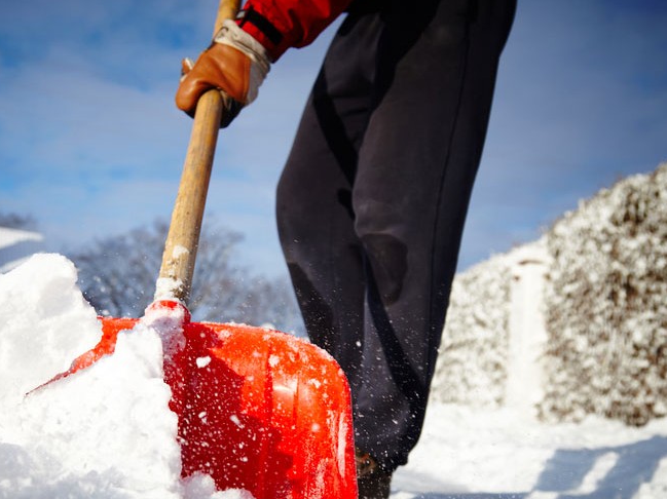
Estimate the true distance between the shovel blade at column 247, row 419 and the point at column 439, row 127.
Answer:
They're about 0.496 m apart.
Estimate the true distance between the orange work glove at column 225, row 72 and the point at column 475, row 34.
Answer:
They're about 0.367 m apart.
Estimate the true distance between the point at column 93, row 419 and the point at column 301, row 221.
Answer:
They're about 0.505 m apart.
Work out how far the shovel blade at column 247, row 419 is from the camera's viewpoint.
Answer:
0.809 m from the camera.
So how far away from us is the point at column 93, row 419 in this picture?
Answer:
Roughly 0.731 m.
